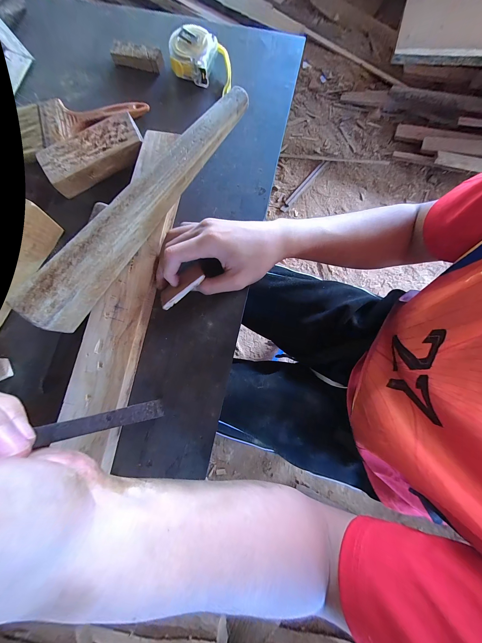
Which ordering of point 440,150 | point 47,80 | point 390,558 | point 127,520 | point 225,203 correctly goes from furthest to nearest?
point 440,150
point 47,80
point 225,203
point 390,558
point 127,520

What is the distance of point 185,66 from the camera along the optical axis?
1.056ft

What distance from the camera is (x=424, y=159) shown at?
1.145m

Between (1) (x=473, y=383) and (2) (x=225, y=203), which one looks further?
(2) (x=225, y=203)

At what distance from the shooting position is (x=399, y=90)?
1.183 metres

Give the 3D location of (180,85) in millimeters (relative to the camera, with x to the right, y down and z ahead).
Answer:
(-94, -367, 342)

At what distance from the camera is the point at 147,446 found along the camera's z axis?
24.9 cm

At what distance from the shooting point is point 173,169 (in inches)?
9.67

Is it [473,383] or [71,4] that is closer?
[473,383]

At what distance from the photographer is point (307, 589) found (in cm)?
18.5

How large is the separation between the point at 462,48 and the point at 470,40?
2.4 centimetres

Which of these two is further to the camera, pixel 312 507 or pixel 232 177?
pixel 232 177

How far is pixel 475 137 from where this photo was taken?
1.060 meters

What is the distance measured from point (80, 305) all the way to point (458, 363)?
37.3cm

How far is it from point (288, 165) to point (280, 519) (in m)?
1.450

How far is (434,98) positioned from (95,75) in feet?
5.383

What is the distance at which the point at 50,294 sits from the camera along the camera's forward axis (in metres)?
0.207

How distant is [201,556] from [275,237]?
0.872 ft

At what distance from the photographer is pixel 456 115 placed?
1.097 m

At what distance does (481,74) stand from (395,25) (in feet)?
2.211

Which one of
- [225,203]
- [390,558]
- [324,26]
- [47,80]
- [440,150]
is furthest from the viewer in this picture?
[324,26]

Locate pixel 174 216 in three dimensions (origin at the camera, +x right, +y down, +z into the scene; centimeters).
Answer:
(-8.9, -14.0, 29.3)

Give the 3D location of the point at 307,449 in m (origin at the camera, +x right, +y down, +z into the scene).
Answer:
(0.113, 0.216, 0.372)
